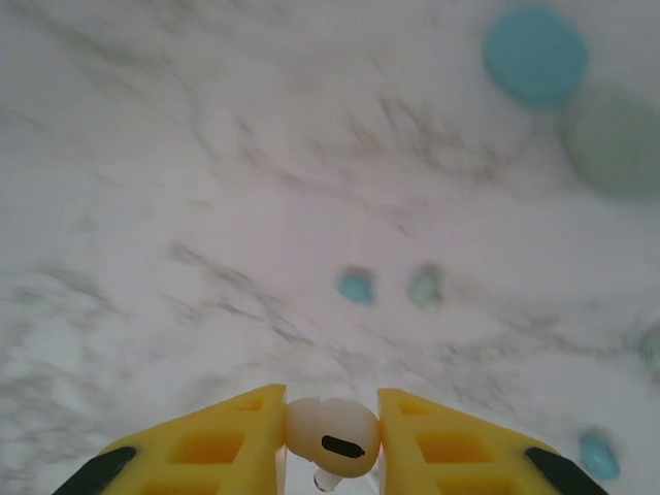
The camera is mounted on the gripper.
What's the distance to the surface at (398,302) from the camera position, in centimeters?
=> 25.7
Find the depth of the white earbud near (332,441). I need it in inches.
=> 3.1
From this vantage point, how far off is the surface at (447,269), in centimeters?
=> 25.0
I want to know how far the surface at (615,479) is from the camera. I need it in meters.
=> 0.215
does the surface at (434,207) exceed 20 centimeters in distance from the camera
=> Yep.
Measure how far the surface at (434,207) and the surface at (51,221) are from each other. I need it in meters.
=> 0.300
